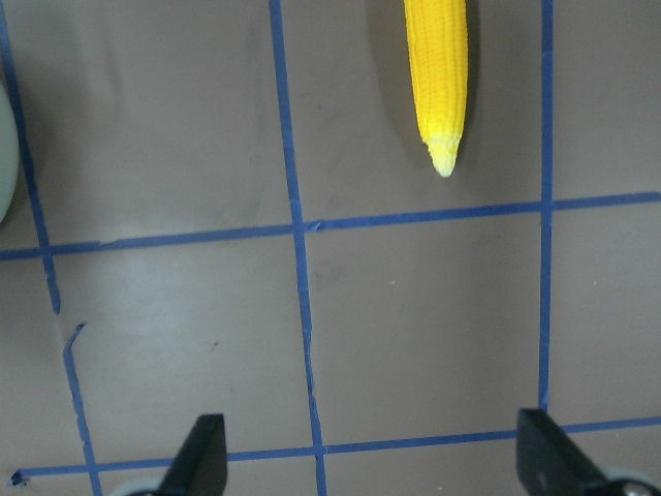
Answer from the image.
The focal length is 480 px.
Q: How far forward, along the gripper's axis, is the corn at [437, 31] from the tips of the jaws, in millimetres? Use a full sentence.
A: The forward distance from the fingertips along the approach axis to the corn at [437, 31] is 245 millimetres.
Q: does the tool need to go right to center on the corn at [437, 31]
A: Yes
